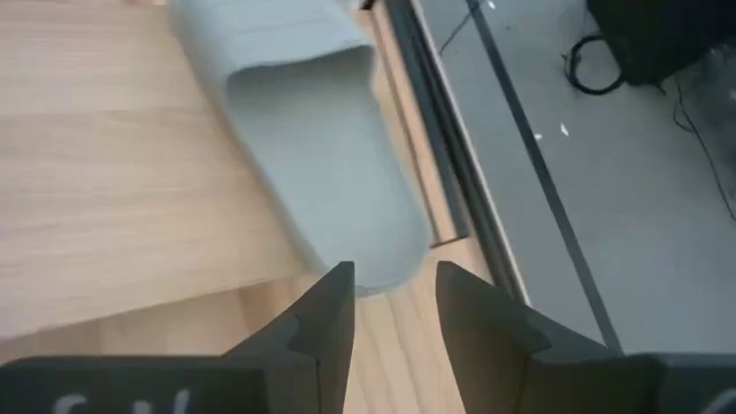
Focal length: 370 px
- Estimate, in the real 3D scene, the distance from the spot at pixel column 719, row 314 to the spot at pixel column 404, row 238. Report lengths in centimeters. Number only.
= 218.6
- Please report the distance between the lens and the spot at pixel column 719, row 314. Report lengths in centimeters. Number only.
= 166.1
- Is the spot at pixel column 449, row 238 less than 40 cm from the camera?
= yep
- Figure out whether the spot at pixel column 566, row 219 or the spot at pixel column 404, row 238 is nearer the camera.
= spot at pixel column 404, row 238
- Range to the spot at pixel column 60, row 217 in centimeters? Number only.
= 20.4
- Is the distance from the camera to the spot at pixel column 717, row 53 smaller than the distance from the camera to the spot at pixel column 355, row 243?
= nope
- Distance, the spot at pixel column 449, row 238 to the spot at pixel column 566, row 219 in centimeters? Number only.
= 154.6
- Q: distance between the spot at pixel column 60, row 217 and the spot at pixel column 355, row 243 in centimeters? Number only.
= 16.4
